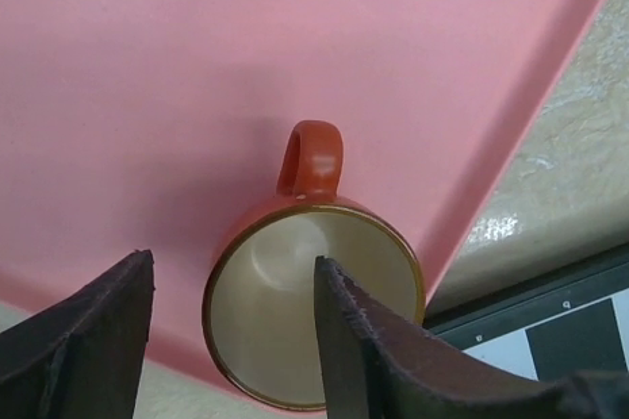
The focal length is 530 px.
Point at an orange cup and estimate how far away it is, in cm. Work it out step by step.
Location: (257, 306)
Edge pixels: (211, 353), (371, 211)
Size in the image = √((371 - 211)² + (353 - 211)²) = 214 px
True size ≈ 6.1 cm
Depth = focal length × true size / size in the image = 530 × 6.1 / 214 = 15.1 cm
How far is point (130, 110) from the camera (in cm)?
18.8
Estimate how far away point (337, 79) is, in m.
0.191
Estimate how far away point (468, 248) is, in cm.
21.3
